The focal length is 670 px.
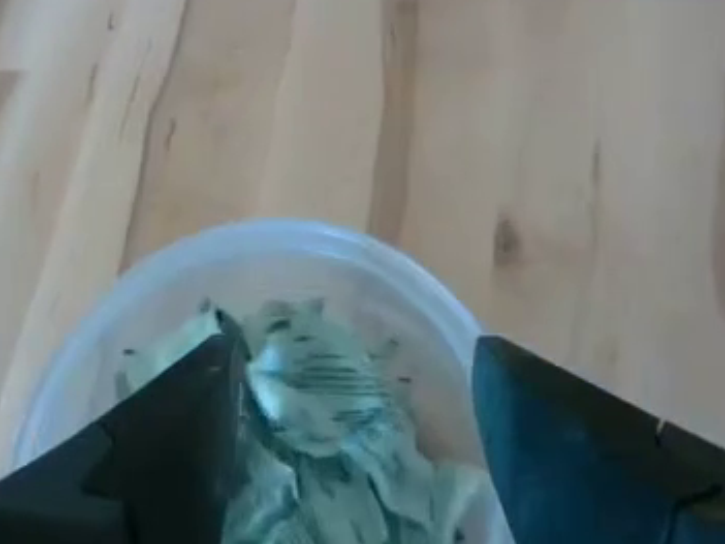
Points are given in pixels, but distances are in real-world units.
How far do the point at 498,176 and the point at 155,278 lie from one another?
0.133 m

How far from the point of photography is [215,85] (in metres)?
0.277

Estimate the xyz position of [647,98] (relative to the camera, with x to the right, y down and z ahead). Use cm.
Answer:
(9.7, -6.0, 23.6)

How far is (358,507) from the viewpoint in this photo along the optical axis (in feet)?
0.451

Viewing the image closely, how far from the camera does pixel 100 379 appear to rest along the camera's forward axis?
149 mm

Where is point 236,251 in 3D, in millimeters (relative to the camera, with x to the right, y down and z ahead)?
(-28, -5, 148)

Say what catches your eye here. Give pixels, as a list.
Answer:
- clear cup [253,263]

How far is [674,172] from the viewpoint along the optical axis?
0.225 m

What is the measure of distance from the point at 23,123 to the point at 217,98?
0.097 meters

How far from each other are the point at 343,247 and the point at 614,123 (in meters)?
0.137

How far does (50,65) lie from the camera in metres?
0.302

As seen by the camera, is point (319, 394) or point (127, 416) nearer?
point (127, 416)

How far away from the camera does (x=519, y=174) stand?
0.771ft

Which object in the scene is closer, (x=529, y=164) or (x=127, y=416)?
(x=127, y=416)

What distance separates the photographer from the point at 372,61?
0.871ft

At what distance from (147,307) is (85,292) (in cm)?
11.7

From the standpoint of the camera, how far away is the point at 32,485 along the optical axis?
5.8cm

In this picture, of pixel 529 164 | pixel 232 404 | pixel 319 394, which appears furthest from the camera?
pixel 529 164
